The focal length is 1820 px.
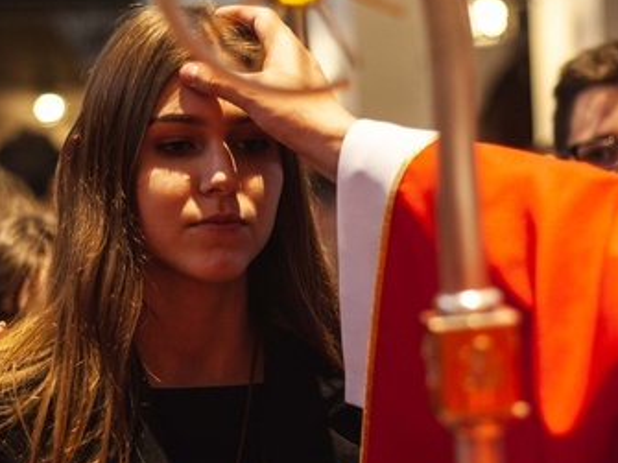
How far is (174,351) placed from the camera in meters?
2.93

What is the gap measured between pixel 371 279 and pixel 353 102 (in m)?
8.57

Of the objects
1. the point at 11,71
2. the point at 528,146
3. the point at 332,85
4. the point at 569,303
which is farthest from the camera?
the point at 11,71

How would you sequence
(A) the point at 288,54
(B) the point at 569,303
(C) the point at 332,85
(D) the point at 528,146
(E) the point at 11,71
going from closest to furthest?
(C) the point at 332,85 < (B) the point at 569,303 < (A) the point at 288,54 < (D) the point at 528,146 < (E) the point at 11,71

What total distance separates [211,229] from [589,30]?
22.1 feet

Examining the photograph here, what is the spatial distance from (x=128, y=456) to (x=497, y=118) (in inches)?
327

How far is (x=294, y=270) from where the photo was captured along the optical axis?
119 inches

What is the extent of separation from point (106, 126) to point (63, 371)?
41cm

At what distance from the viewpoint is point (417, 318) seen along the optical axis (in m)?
2.33

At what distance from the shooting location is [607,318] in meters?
2.13

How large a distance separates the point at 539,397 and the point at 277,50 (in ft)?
2.36

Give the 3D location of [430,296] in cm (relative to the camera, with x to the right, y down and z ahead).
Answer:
(16, 8, 234)

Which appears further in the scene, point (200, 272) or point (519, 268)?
point (200, 272)

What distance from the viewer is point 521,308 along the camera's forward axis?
223 cm

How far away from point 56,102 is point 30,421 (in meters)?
16.2

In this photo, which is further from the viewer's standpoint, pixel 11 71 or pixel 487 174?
pixel 11 71

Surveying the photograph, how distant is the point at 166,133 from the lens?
9.44 ft

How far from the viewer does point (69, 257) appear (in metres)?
2.91

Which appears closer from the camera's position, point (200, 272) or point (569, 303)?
point (569, 303)

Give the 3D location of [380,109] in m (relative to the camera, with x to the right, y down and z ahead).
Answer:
(0.44, -0.74, 11.14)

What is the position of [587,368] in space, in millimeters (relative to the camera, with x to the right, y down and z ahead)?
(321, 157, 2119)

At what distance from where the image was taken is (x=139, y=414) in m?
2.81

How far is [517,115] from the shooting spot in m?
10.7
